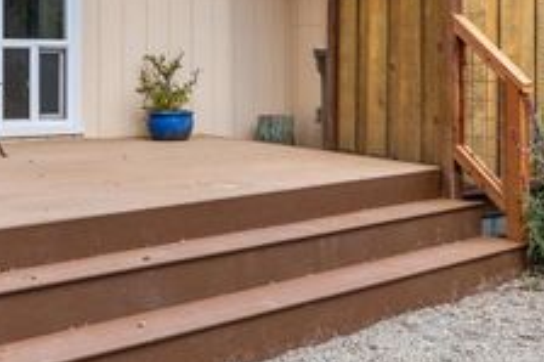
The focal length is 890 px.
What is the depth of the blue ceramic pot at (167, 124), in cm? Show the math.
Endpoints: (146, 124), (194, 124)
Actual size ~ 32.2 cm
Apparent size = 194 - 146 = 48 px
Depth = focal length * actual size / apparent size = 890 * 32.2 / 48 = 597.0 cm
